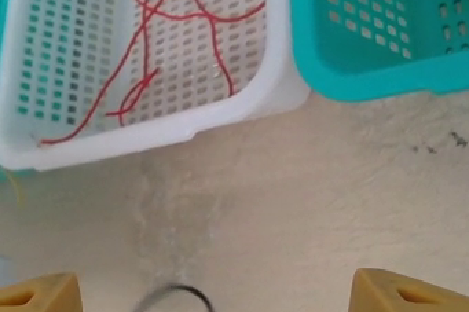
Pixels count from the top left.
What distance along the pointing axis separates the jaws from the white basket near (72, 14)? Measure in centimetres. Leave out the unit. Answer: 40.1
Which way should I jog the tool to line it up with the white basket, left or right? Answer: left
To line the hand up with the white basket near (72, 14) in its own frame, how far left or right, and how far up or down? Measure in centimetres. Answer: left: 13.1 and down: 7.9
